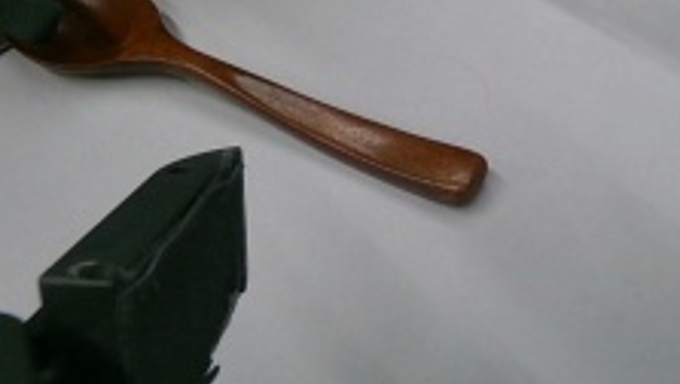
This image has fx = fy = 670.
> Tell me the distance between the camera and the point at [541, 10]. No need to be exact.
209 mm.
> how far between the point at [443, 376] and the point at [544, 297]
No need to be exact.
29 mm.
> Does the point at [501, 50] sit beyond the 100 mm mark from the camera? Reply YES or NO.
YES.
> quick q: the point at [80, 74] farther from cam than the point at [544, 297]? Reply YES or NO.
YES.
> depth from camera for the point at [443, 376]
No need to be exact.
143 mm.
